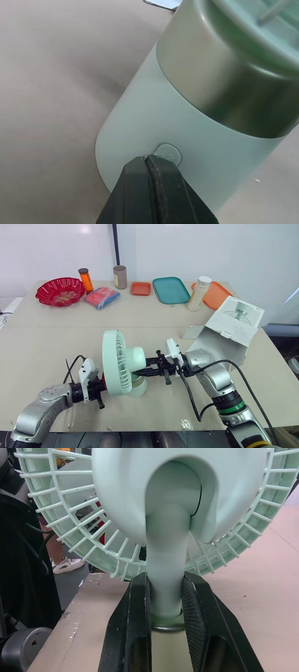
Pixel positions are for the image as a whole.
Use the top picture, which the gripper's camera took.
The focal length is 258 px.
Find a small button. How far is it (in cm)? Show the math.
Position in the image: (169, 151)
Endpoints: (157, 147), (181, 159)
Size in pixels = √((181 - 157)² + (159 - 147)²) = 27 px
Physical size ≈ 1.0 cm
Depth = focal length · physical size / size in pixels = 258 · 1.0 / 27 = 9.6 cm
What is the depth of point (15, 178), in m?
0.111
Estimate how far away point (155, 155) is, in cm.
9.8
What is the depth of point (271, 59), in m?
0.070
